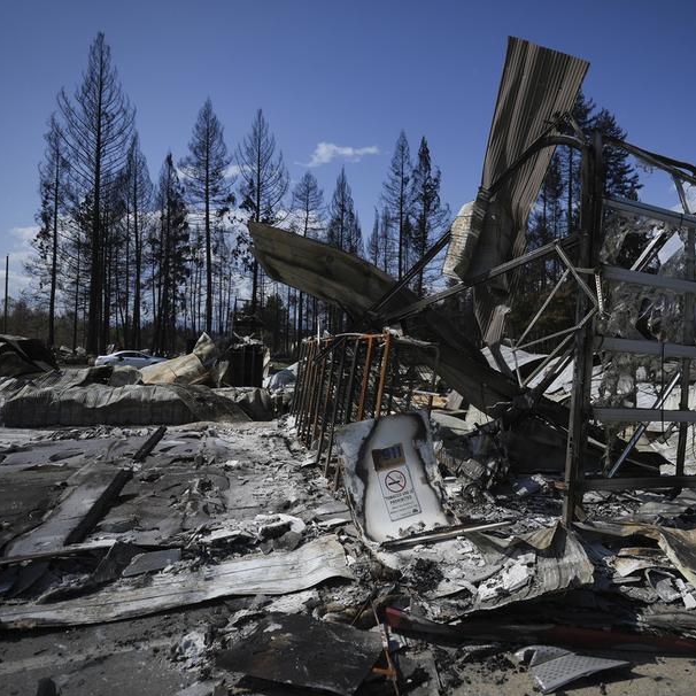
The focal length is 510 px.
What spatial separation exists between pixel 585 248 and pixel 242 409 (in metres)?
9.80

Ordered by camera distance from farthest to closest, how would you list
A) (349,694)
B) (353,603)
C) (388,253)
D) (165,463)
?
(388,253) > (165,463) > (353,603) > (349,694)

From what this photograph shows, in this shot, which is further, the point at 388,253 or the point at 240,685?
the point at 388,253

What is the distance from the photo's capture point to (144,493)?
5890 millimetres

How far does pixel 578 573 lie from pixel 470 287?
289 cm

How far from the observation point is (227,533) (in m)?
4.33

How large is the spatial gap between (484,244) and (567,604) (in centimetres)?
328

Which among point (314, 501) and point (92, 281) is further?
point (92, 281)

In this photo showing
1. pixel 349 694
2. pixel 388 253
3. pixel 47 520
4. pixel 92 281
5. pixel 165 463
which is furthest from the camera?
pixel 388 253

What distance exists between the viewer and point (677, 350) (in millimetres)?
4234

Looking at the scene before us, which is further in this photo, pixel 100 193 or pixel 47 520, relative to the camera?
pixel 100 193

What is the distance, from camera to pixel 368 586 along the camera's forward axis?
11.1ft

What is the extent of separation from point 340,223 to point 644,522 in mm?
37902

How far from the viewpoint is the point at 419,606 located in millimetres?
3118

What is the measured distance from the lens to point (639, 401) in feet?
26.5

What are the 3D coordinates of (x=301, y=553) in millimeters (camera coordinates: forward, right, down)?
(3873, -355, 1564)

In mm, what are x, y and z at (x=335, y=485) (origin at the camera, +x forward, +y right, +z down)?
(5761, -137, 1557)

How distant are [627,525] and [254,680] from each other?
3036mm

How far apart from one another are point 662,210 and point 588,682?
11.7ft

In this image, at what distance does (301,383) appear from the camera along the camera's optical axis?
1065cm

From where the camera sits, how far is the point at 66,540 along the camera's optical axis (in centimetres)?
417

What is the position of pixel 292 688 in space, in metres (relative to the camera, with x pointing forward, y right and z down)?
(2.49, -0.27, 1.67)

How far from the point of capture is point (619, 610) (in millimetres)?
3158
